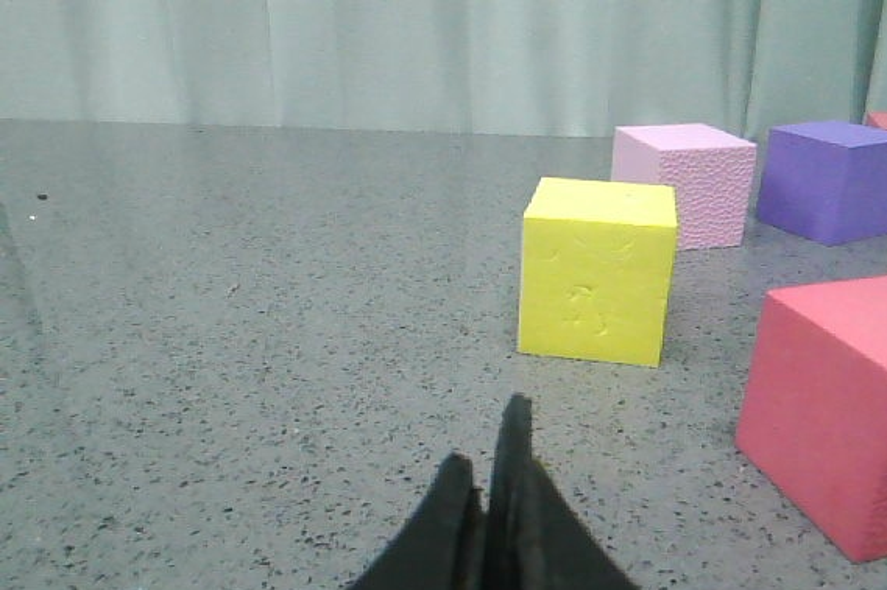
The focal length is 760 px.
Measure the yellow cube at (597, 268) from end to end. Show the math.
True size: about 8.1 cm
Edge pixels: (590, 359), (604, 182)
Apparent size = sqrt((604 - 590)^2 + (359 - 182)^2) = 178 px
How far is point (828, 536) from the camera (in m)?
0.225
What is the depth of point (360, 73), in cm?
70.7
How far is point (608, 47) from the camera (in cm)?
70.0
